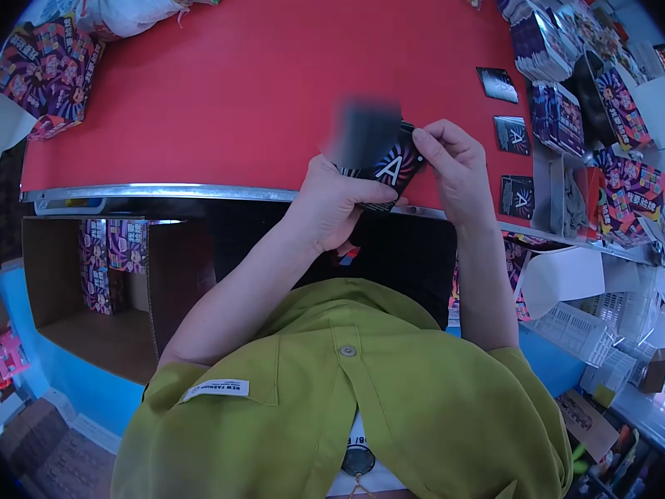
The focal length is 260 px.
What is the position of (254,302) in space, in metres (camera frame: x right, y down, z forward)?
(-0.078, 0.053, 0.243)

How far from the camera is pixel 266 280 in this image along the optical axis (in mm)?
242

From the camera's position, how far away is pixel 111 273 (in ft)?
1.997

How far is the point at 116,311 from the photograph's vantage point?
26.98 inches

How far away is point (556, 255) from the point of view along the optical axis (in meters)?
0.589

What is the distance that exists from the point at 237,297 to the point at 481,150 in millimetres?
281

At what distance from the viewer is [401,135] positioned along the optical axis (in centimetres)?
21.8

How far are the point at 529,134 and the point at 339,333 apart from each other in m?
0.449

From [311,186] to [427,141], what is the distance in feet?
0.382

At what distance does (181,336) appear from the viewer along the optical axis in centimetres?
24.2

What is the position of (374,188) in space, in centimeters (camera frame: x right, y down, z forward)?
(3.8, -5.6, 22.6)

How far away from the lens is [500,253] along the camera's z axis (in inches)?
9.28

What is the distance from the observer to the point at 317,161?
23.9 centimetres

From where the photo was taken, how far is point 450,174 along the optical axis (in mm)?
209

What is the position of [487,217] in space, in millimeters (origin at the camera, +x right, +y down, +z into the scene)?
(153, -31, 218)
